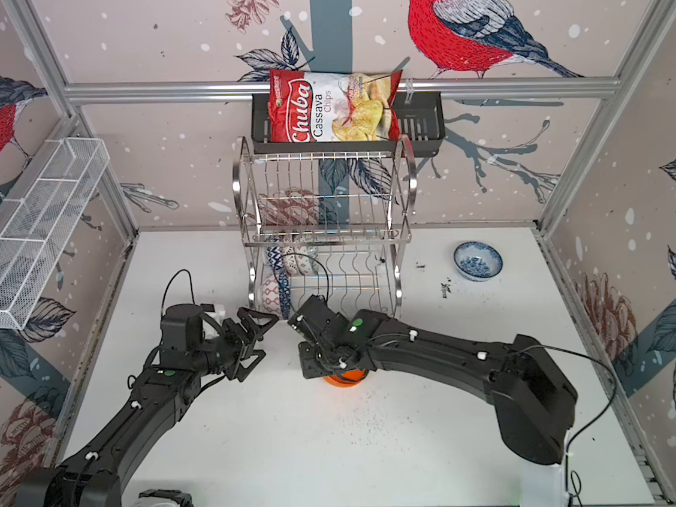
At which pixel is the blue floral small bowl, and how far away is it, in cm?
(475, 260), 114.6 cm
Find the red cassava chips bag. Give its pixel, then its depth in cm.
(329, 106), 90.3 cm
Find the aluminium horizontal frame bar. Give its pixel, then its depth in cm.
(73, 86), 95.9 cm
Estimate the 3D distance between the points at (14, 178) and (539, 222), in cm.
131.0
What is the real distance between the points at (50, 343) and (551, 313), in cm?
114.9
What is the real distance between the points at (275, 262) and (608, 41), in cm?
85.1
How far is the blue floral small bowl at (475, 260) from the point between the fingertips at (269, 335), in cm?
60.8
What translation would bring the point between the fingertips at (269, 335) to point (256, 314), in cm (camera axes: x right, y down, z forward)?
-1.9, -4.6, -5.2
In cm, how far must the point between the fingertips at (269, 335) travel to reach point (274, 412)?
17.5
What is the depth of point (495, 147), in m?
1.114
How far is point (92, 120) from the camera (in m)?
1.036
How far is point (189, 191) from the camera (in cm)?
118.7
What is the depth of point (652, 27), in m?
0.858
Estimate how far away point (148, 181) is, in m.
1.186
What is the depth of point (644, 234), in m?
0.897
